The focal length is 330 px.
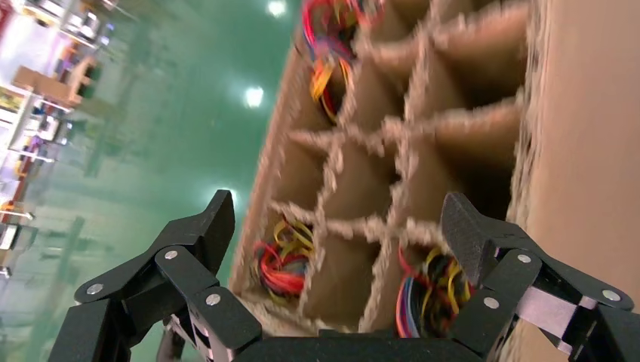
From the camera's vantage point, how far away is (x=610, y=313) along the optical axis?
8.6 cm

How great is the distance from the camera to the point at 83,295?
0.090 m

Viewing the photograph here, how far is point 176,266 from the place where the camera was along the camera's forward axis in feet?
0.328
